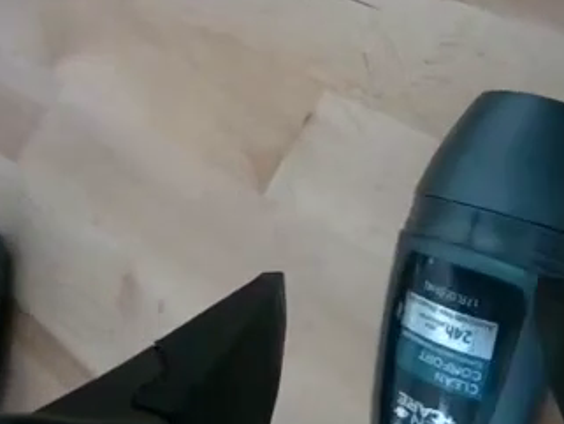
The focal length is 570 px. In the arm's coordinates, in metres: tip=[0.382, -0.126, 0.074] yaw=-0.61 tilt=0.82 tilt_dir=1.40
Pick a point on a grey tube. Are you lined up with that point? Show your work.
Grey tube: pixel (482, 299)
Where the gripper would land, going straight down: (443, 314)
Error right in the picture: about 0.010 m
Error up in the picture: about 0.002 m
Picture right, in the arm's axes = (cos(yaw), sin(yaw)) = (cos(-0.61), sin(-0.61)) = (0.820, -0.573)
Picture up, in the arm's axes = (-sin(yaw), cos(yaw)) = (0.573, 0.820)
Move = error right * picture right + error up * picture up = 0.010 * (0.820, -0.573) + 0.002 * (0.573, 0.820) = (0.009, -0.004) m
Target = tip + move = (0.382, -0.126) + (0.009, -0.004) = (0.391, -0.130) m
Distance to move = sqrt(0.009^2 + (-0.004)^2) = 0.010 m
Lined up (within 0.02 m)? 0.010 < 0.02, so yes
